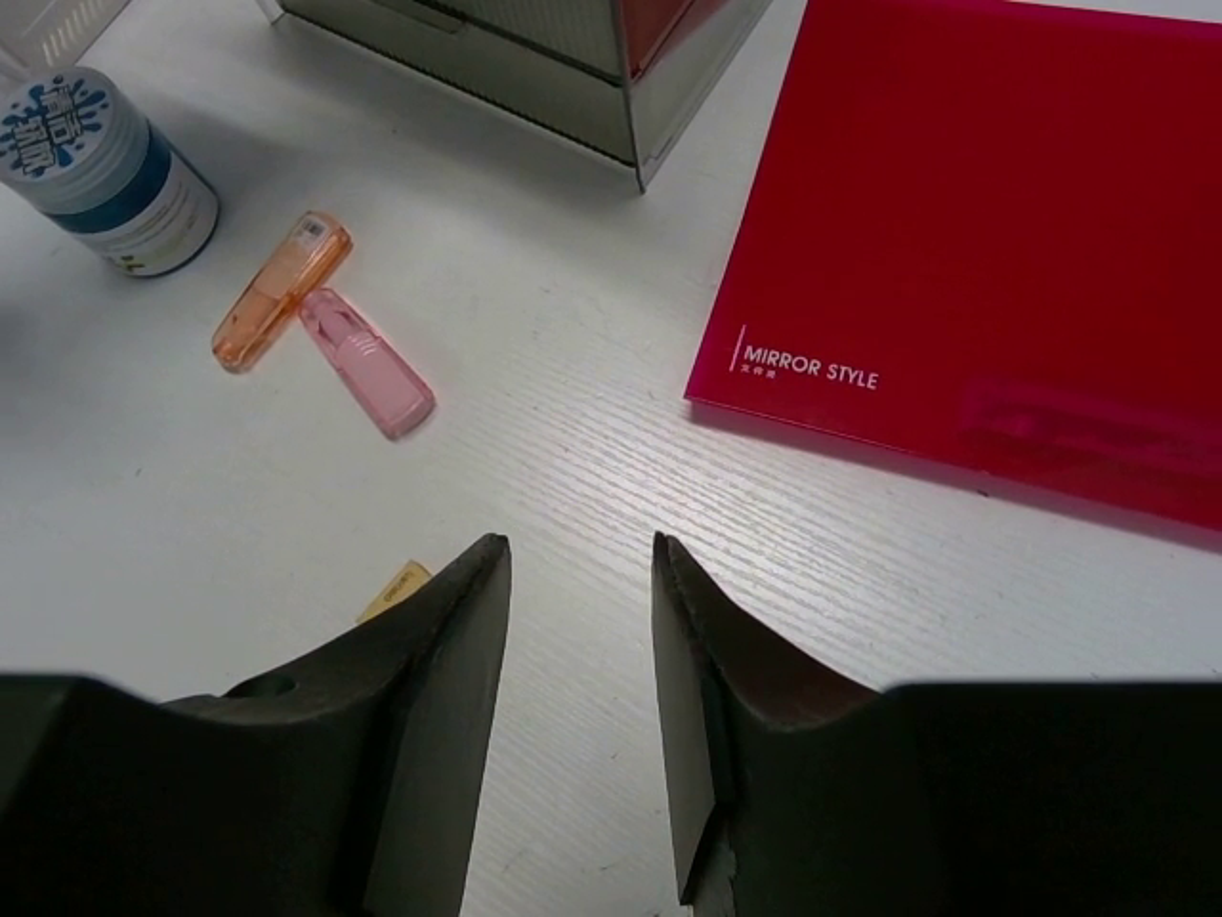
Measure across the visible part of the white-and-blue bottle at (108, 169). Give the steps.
Physical span ≈ 6.1 cm
Edges: (56, 222), (153, 125)
Span in pixels = √((153 − 56)² + (222 − 125)²) = 137 px
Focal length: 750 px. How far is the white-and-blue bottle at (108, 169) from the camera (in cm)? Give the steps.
Depth = focal length × physical span / span in pixels = 750 × 6.1 / 137 = 33.4 cm
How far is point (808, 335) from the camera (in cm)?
30.2
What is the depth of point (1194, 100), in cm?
32.0
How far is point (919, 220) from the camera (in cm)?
31.6
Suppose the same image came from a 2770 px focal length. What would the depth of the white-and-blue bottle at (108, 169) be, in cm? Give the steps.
Depth = focal length × physical span / span in pixels = 2770 × 6.1 / 137 = 123.3 cm
